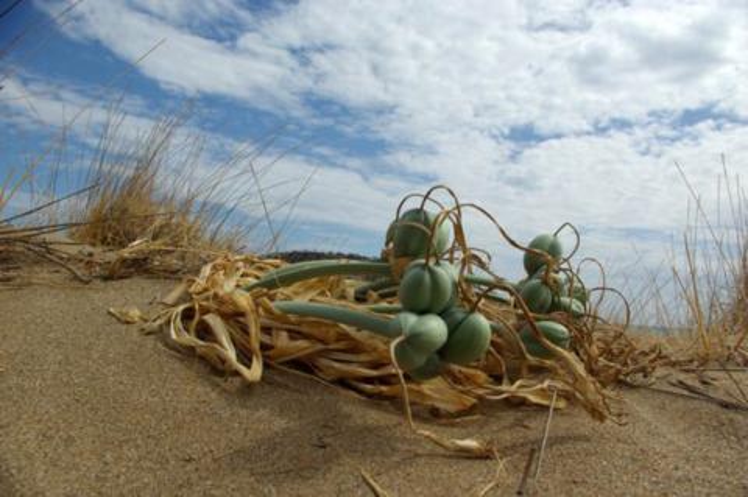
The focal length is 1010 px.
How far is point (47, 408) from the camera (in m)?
0.575
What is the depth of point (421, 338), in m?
0.522
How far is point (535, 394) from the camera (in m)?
0.649
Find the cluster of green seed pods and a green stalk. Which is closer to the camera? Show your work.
Cluster of green seed pods: pixel (438, 295), depth ≈ 53.5 cm
Green stalk: pixel (317, 271), depth ≈ 67.3 cm
Compare the depths: 53.5 < 67.3
Closer: cluster of green seed pods
